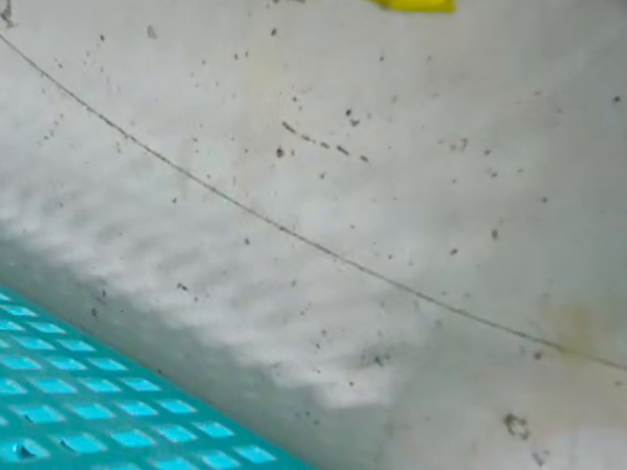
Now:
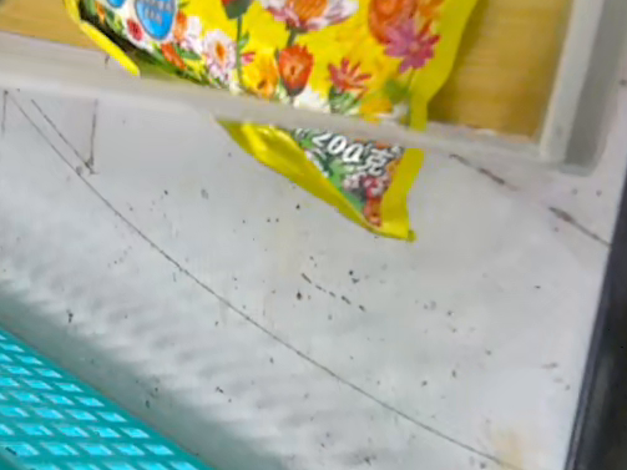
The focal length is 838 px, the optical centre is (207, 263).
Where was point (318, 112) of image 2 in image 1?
out of view
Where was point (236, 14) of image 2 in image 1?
out of view
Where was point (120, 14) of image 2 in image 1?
out of view
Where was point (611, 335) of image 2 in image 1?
out of view
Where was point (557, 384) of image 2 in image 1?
out of view
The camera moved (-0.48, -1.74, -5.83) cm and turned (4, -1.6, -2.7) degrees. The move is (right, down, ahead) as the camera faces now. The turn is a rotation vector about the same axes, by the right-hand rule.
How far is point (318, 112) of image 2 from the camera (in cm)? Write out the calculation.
Match in image 1: out of view, so can't triangulate
Depth by eye ≈ 16.6 cm
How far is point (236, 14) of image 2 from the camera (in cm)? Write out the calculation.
Match in image 1: out of view, so can't triangulate
Depth by eye ≈ 17.4 cm
